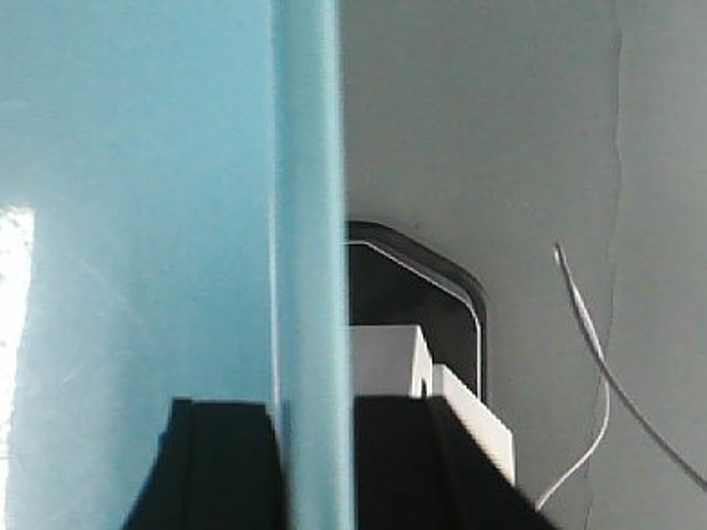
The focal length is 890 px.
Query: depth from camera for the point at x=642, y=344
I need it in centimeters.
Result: 110.2 cm
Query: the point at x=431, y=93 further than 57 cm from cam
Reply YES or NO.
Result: YES
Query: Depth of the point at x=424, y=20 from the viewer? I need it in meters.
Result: 1.013 m
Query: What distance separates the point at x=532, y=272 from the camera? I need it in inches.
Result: 46.3 in
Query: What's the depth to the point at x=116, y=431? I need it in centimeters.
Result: 19.3 cm
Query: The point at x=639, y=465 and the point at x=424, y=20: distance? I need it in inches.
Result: 30.2 in
